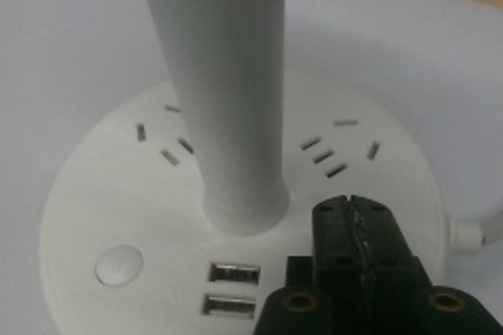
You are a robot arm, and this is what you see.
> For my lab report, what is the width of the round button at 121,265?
1.2 centimeters.
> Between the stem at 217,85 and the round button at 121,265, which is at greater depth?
The round button.
